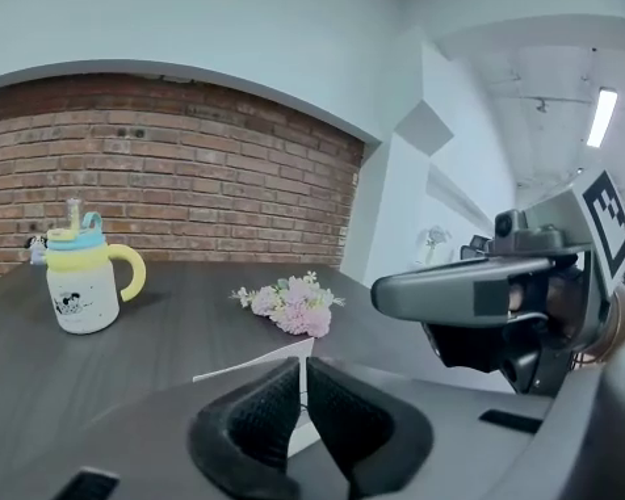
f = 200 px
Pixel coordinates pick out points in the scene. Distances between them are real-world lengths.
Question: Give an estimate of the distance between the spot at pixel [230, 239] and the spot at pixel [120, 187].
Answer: Roughly 0.477 meters

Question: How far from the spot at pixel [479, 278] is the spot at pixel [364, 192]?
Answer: Roughly 1.034 meters

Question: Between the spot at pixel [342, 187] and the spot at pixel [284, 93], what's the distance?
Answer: Roughly 0.535 meters

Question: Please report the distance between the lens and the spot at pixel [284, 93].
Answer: Roughly 0.645 meters

